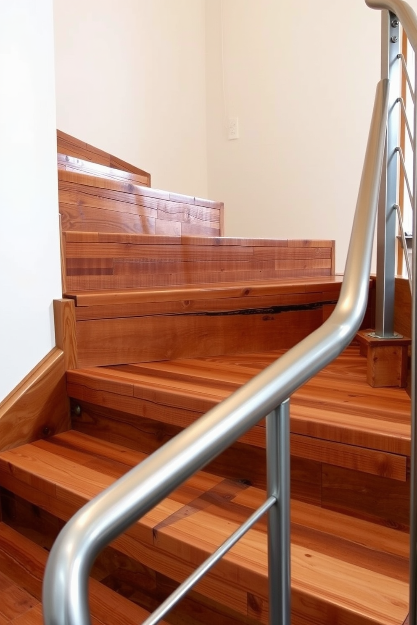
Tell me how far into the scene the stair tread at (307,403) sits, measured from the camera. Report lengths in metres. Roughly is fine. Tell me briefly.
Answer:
1.7 m or so.
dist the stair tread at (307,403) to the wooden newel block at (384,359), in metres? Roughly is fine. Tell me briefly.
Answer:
About 0.3 m apart.
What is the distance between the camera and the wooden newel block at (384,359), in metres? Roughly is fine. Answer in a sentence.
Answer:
The wooden newel block at (384,359) sits about 1.9 m away.
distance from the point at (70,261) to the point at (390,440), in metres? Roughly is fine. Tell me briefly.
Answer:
Best guess: 1.1 m.
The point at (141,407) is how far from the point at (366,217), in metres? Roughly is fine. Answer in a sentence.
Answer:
It's about 0.8 m.
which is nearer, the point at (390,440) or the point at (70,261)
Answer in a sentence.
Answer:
Pretty sure it's the point at (390,440).
